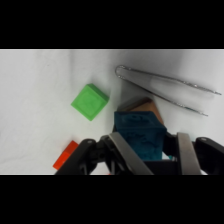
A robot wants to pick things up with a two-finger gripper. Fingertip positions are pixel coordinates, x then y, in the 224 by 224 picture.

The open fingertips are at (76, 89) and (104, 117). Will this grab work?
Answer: Yes

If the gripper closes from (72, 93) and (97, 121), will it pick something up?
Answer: Yes

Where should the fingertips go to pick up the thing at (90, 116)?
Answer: [[78, 89], [105, 112]]

